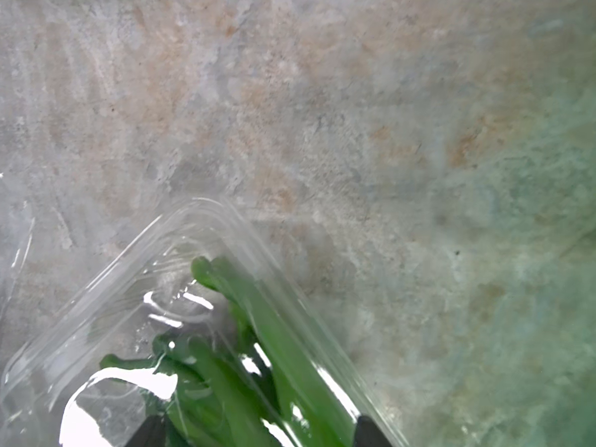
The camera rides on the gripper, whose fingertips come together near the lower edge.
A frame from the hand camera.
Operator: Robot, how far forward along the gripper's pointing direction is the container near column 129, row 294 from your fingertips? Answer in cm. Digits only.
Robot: 10.0
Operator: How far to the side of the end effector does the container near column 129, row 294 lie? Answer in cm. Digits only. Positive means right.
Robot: -8.2
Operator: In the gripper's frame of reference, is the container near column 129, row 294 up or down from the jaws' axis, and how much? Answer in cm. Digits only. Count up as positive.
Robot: -2.6
